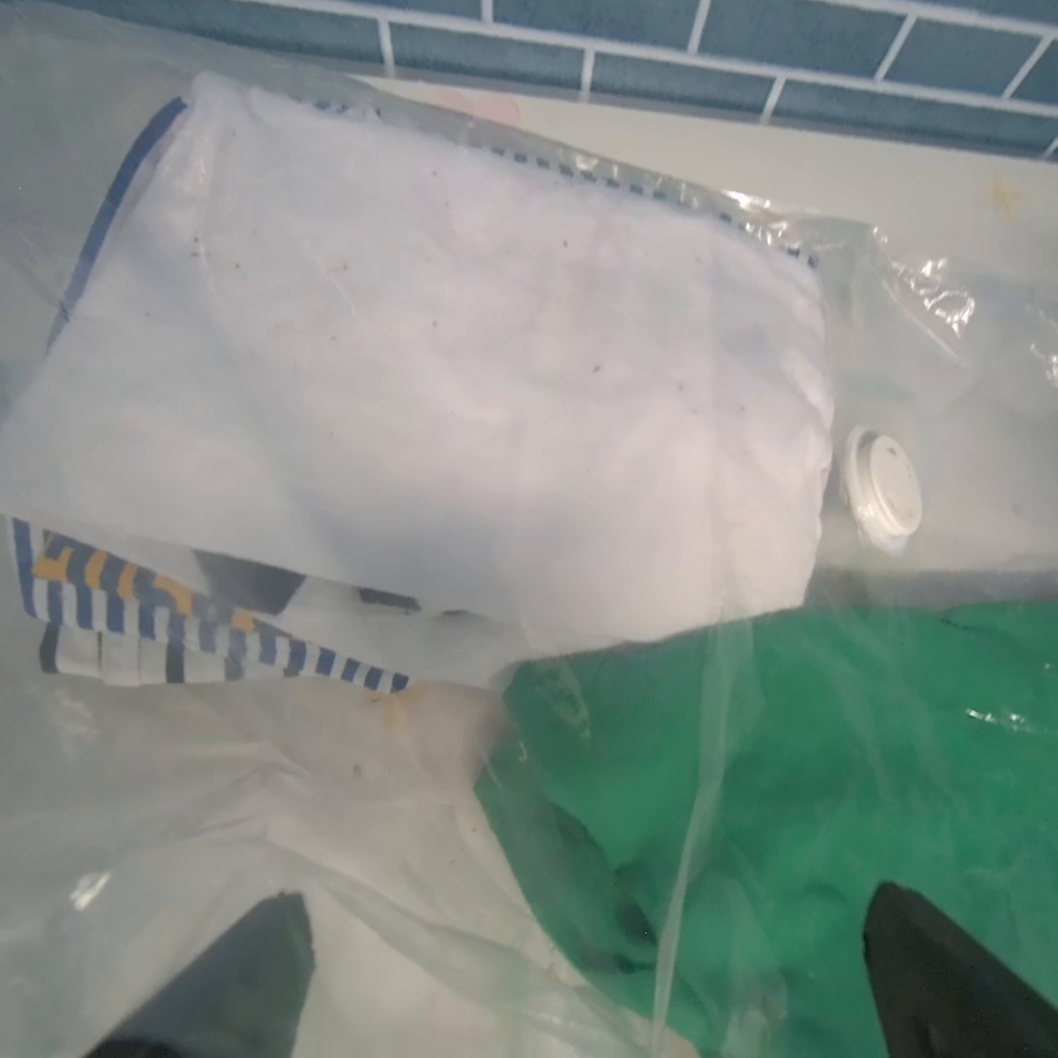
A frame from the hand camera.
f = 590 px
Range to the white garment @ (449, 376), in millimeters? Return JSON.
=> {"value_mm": 189}
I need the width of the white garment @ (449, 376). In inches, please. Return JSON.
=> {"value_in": 5.9}
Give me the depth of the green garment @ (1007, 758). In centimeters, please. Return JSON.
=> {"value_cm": 22.6}
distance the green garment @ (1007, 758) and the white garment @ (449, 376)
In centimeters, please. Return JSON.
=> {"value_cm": 24.4}
